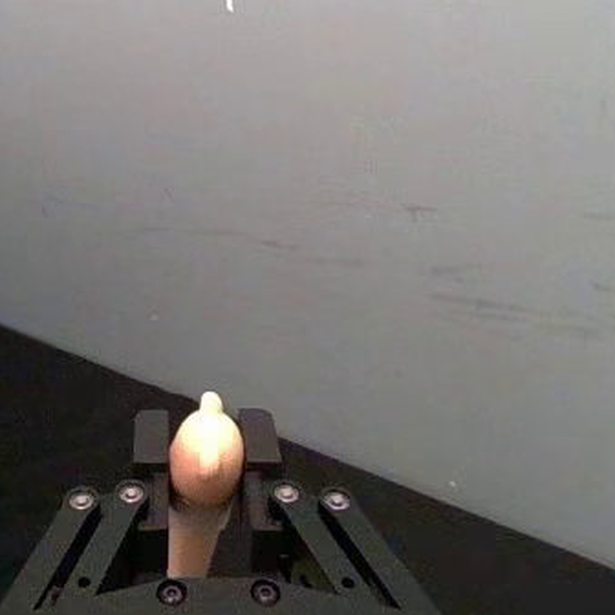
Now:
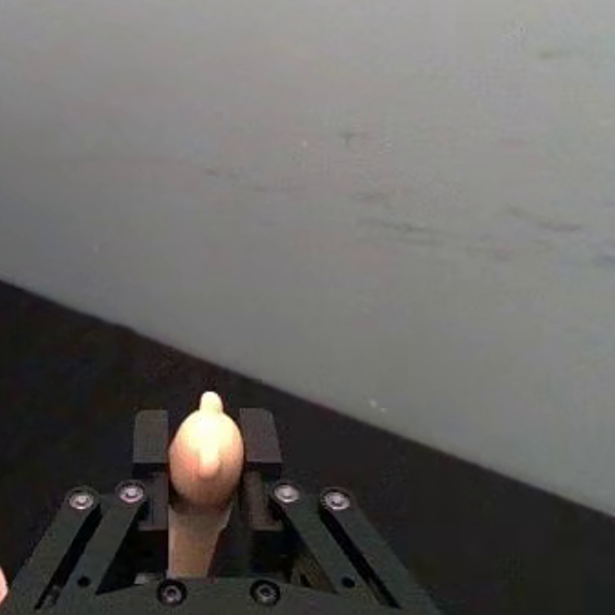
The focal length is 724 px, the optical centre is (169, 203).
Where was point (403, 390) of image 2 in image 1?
[484, 469]
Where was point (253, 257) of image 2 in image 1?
[318, 329]
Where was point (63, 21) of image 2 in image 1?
[116, 95]
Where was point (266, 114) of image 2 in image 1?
[327, 187]
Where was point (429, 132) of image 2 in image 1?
[501, 206]
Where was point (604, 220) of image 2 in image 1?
out of view
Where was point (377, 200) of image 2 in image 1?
[448, 274]
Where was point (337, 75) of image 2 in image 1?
[401, 149]
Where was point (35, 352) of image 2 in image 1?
[96, 426]
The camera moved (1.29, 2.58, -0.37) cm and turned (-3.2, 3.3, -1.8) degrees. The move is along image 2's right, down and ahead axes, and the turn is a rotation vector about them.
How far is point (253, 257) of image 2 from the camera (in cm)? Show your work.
Match in image 1: (318, 329)
Lens distortion: small
Corrected for the turn = (318, 329) rotated by (3.2, -3.3, 1.8) degrees = (271, 291)
Shift in y = 291 - 257 = 34 px
Pixels from centre = 291 - 203 = 88 px
Depth = (focal length * move down - pixels from centre * move ahead) / shift = (724 * 2.58 - 88 * (-0.37)) / 34 = (1867.92 - (-32.56)) / 34 = 1900.48 / 34 = 55.9 cm
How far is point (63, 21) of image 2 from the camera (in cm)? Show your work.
Match in image 1: (116, 95)
Lens distortion: small
Corrected for the turn = (116, 95) rotated by (3.2, -3.3, 1.8) degrees = (77, 50)
Shift in y = 50 - 21 = 29 px
Pixels from centre = 50 - 203 = -153 px
Depth = (focal length * move down - pixels from centre * move ahead) / shift = (724 * 2.58 - (-153) * (-0.37)) / 29 = (1867.92 - 56.61) / 29 = 1811.31 / 29 = 62.5 cm
